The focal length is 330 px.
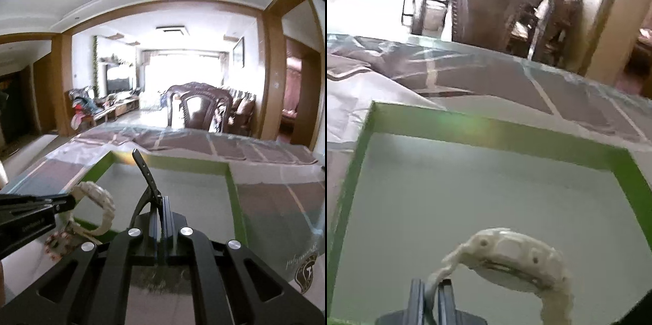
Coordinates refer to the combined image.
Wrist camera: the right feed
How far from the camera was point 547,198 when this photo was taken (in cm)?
30.6

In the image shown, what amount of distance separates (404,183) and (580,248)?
0.169 m

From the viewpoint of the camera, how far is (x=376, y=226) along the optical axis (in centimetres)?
22.5

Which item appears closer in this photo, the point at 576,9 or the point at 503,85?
the point at 503,85

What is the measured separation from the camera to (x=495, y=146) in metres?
0.324

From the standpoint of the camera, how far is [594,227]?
30.1 cm

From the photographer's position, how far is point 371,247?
0.212 metres

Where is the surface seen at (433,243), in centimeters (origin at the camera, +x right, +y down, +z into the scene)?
(-4.1, 6.0, 23.5)

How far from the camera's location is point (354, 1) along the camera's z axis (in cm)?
365.8

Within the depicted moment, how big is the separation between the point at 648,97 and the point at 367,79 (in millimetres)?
3386

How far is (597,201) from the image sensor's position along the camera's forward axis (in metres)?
0.320

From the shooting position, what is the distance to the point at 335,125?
0.343 meters

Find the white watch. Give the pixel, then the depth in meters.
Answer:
(513, 261), 0.117 meters

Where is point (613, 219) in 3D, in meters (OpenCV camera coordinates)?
(0.126, 0.052, 0.308)

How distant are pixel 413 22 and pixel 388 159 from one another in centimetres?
77.5

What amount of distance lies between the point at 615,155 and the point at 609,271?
0.431ft

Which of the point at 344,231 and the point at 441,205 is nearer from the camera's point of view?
the point at 344,231
